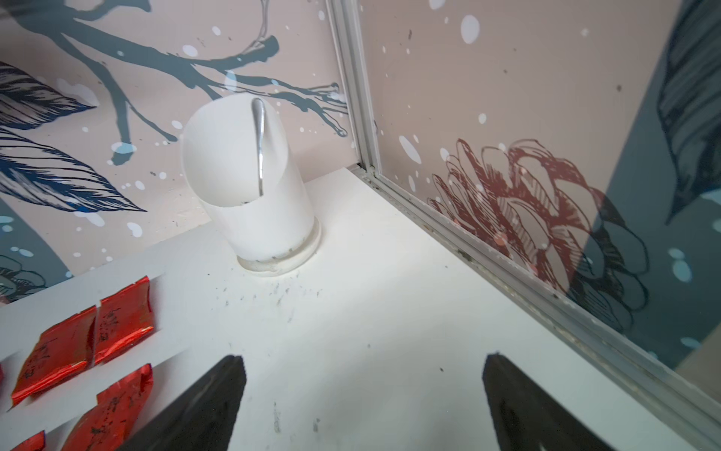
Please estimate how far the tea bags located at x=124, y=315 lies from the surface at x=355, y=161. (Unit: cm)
47.9 centimeters

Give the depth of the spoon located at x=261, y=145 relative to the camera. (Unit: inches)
12.6 inches

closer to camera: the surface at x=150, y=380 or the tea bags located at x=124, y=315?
the surface at x=150, y=380

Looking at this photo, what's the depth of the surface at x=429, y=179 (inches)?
17.1 inches

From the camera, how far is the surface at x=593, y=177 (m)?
0.223 meters

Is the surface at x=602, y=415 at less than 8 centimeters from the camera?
no

